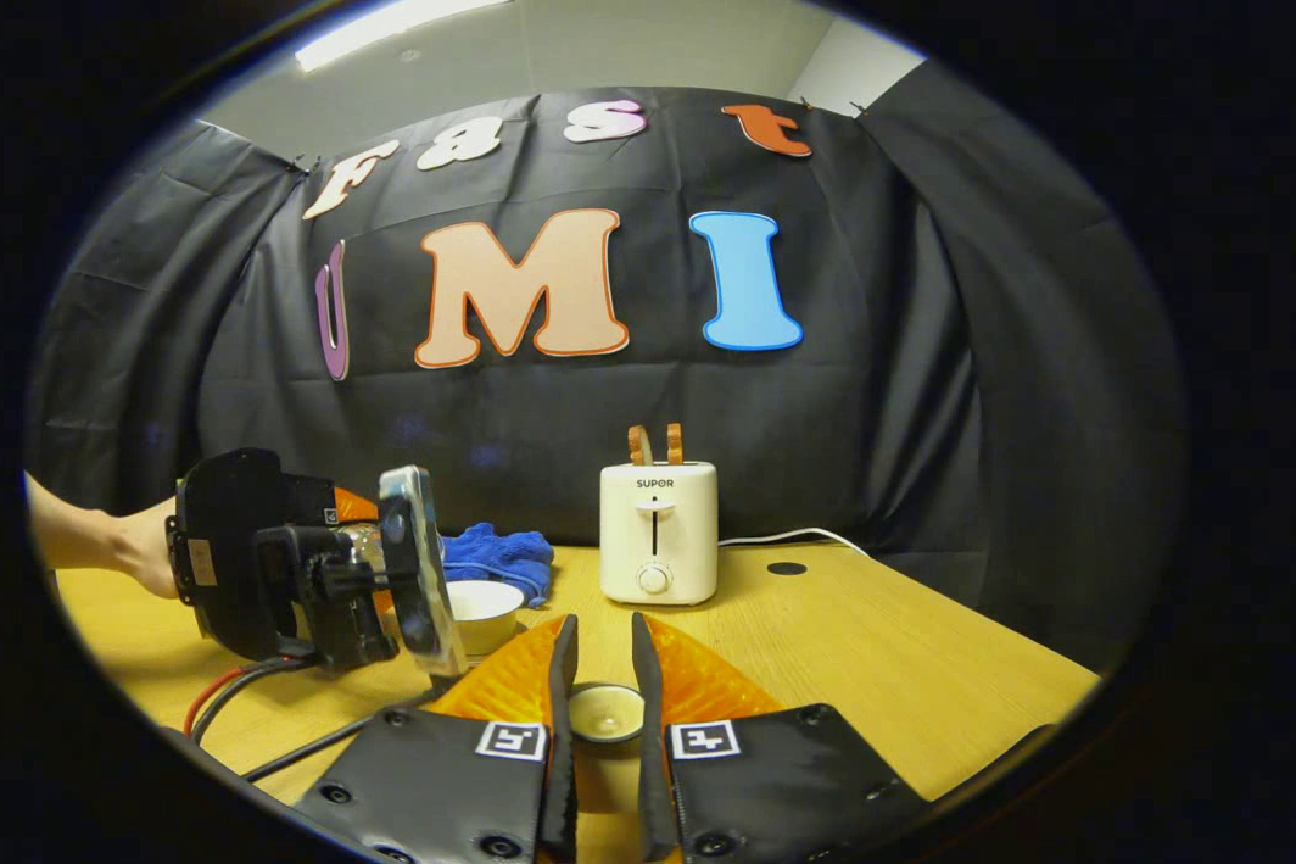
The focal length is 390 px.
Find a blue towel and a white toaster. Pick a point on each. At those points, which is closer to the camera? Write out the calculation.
Blue towel: pixel (507, 558), depth ≈ 43.0 cm
White toaster: pixel (653, 497), depth ≈ 38.4 cm
Comparison: 38.4 < 43.0
Answer: white toaster
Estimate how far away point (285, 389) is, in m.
0.70
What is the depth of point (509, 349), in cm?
61.4
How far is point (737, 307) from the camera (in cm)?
57.0
